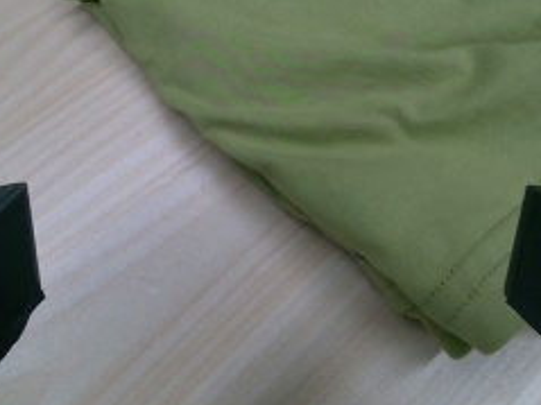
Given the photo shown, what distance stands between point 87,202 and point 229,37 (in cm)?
7.9

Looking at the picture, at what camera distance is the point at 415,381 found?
0.156m

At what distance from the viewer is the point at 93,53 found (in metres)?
0.202

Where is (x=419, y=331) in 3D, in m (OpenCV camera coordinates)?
(0.047, 0.040, 0.162)

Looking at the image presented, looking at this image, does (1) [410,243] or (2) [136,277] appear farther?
(2) [136,277]

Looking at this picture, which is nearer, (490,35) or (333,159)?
(333,159)

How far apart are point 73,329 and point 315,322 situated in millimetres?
78

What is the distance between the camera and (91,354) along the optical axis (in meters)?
0.152

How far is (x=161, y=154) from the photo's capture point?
183 mm

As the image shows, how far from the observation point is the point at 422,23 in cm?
19.3

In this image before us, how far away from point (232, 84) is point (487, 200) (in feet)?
0.299

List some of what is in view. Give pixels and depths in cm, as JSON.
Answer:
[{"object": "shirt", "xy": [381, 75], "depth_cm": 17.7}]

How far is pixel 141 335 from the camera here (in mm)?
155

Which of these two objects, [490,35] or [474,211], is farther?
[490,35]

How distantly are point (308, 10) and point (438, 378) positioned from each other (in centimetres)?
13.8

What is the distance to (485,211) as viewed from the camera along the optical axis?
151 millimetres

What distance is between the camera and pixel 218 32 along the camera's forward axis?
17.6 centimetres

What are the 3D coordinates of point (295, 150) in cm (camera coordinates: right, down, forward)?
(0.8, -1.8, 16.5)
